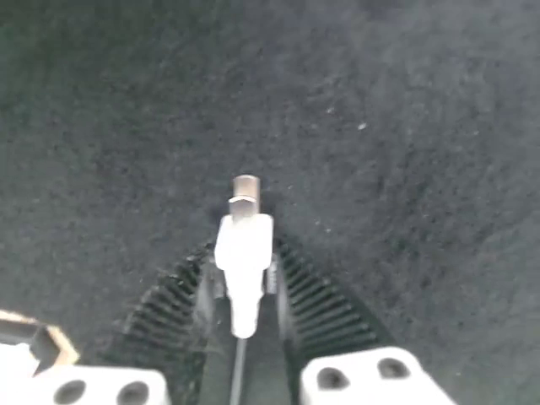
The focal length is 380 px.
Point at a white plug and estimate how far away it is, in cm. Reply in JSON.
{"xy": [243, 274], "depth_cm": 11.4}
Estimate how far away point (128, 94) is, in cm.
10.3
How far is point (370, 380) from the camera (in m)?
0.07
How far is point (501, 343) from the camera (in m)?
0.15
